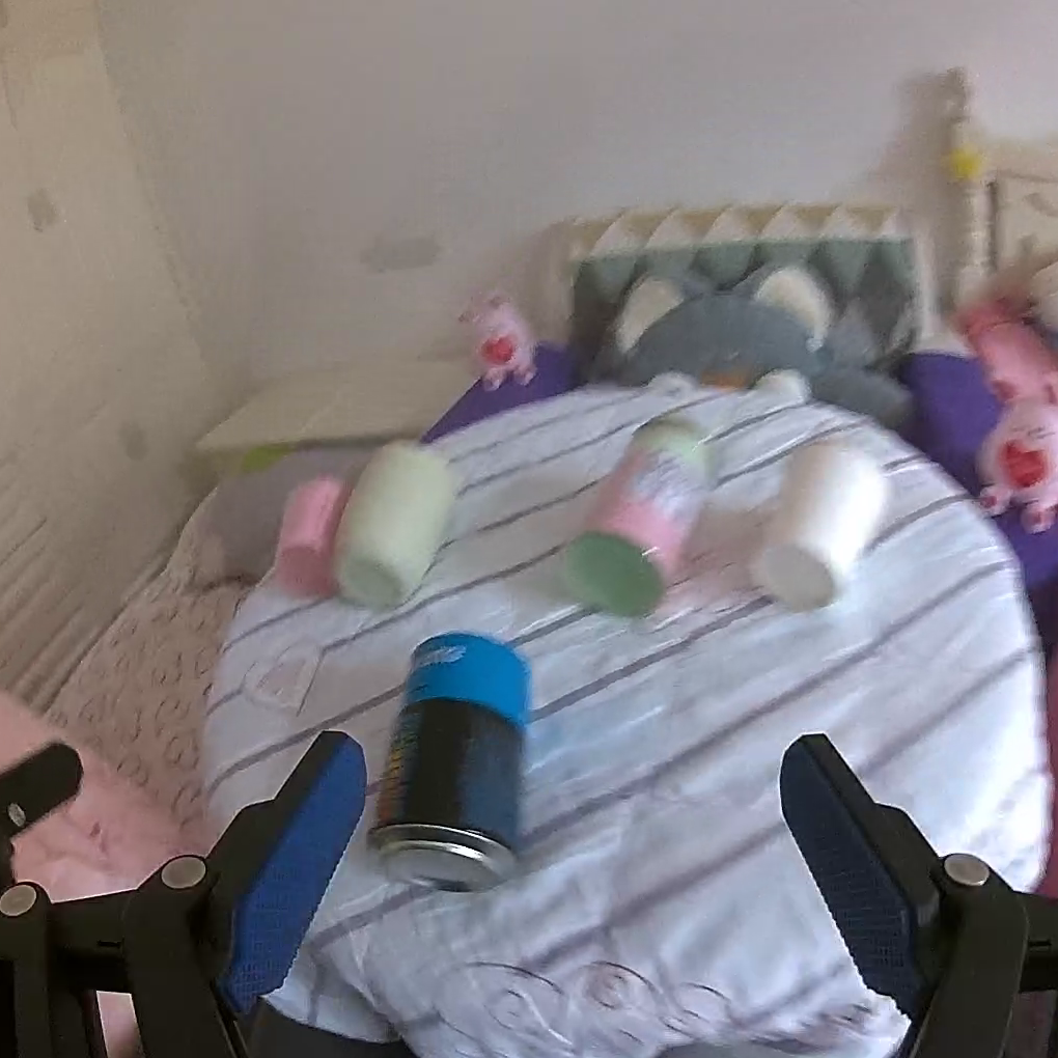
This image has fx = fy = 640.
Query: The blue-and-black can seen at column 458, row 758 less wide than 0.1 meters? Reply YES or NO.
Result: YES
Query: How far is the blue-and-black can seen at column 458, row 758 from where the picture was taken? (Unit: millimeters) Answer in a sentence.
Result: The depth of the blue-and-black can seen at column 458, row 758 is 256 millimeters.
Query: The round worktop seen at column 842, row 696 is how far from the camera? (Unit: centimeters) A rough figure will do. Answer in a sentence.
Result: The round worktop seen at column 842, row 696 sits 30 centimeters from the camera.
